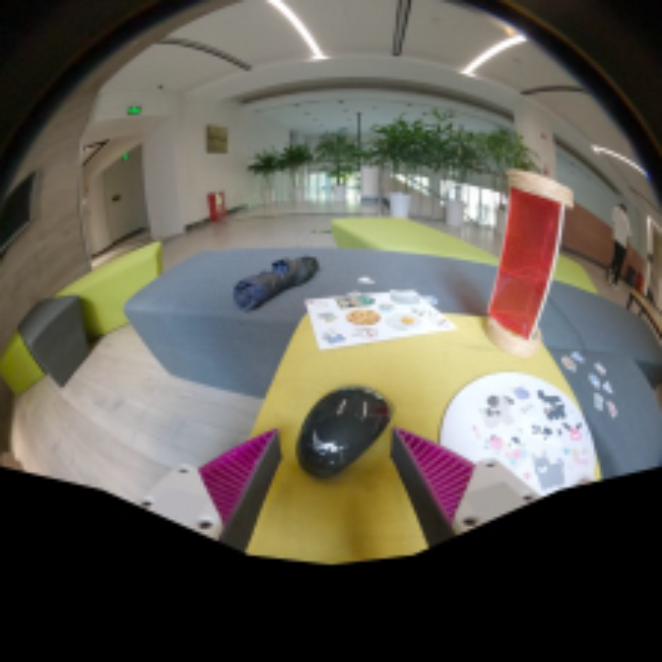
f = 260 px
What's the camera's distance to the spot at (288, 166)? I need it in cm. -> About 510.1cm.
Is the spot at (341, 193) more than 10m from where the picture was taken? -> No.
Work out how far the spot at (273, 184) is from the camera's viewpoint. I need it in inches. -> About 217.4in.
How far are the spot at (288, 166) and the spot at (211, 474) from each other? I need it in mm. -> About 6405mm.
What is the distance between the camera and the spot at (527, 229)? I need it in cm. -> About 23.9cm.
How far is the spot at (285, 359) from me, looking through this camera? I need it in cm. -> About 32.3cm.
